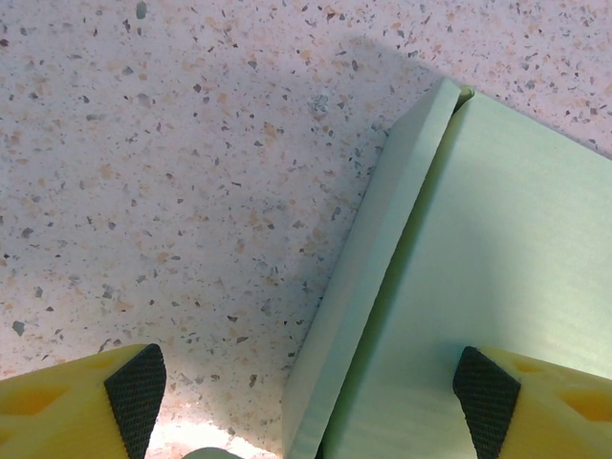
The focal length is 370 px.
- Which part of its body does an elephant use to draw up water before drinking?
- An elephant uses its trunk to draw up water.
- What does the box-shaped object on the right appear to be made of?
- It appears to be made of paperboard or thin cardboard.
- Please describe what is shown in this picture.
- The picture shows a pale green box-shaped object resting on a light speckled surface, with the yellow and black fingers of a gripper visible at the lower left and lower right.
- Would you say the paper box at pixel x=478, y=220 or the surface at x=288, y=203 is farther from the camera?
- the surface at x=288, y=203
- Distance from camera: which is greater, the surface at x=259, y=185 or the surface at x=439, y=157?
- the surface at x=259, y=185
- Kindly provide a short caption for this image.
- Gripper above a pale green box
